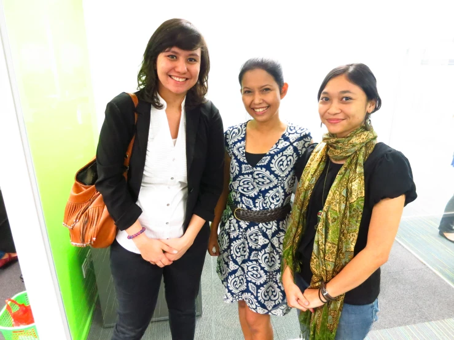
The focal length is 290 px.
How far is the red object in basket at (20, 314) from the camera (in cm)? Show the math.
Opposite edges: (5, 308), (31, 308)
Real span ≈ 12.2 cm
Span in pixels = 31 − 5 = 26 px
Depth = focal length × real span ÷ span in pixels = 290 × 12.2 ÷ 26 = 136.1 cm
